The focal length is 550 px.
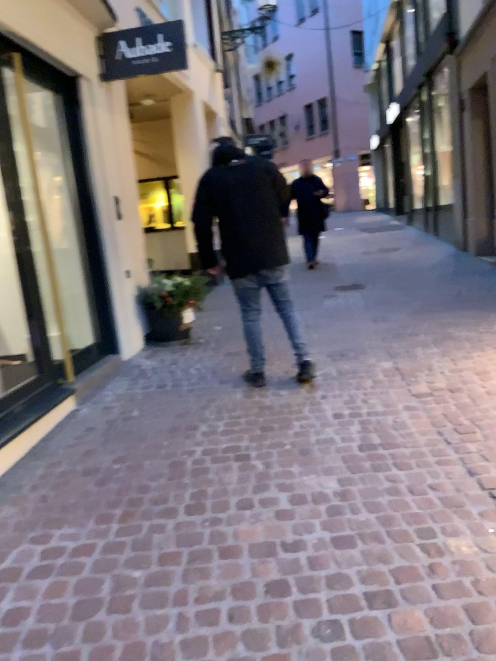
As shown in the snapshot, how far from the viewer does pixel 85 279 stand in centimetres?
462

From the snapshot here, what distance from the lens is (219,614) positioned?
1.75 meters

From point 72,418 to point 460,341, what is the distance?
294 centimetres

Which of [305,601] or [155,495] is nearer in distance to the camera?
[305,601]

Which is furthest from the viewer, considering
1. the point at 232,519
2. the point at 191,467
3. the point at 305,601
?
the point at 191,467

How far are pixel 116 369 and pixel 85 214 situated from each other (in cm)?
129

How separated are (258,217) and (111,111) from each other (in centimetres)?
211

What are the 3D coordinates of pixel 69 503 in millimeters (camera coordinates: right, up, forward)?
(-783, -797, 2453)

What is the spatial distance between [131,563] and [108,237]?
10.4 feet

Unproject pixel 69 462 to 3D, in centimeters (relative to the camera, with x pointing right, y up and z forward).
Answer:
(-91, -72, 285)

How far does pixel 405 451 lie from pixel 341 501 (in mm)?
559

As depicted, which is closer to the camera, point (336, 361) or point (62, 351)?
point (62, 351)

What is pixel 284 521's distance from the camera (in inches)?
87.2

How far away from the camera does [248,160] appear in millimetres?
3557

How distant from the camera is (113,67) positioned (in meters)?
4.57

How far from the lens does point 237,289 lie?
12.3 ft

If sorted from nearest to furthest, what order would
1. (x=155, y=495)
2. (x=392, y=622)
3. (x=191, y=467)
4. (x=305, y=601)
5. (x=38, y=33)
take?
1. (x=392, y=622)
2. (x=305, y=601)
3. (x=155, y=495)
4. (x=191, y=467)
5. (x=38, y=33)

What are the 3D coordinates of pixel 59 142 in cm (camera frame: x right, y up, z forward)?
(-148, 143, 439)

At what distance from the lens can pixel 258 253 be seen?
3.51 m

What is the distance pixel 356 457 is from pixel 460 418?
2.47ft

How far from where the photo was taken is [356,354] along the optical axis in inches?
169

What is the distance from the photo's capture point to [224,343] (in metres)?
4.95

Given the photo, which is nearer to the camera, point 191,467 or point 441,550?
point 441,550
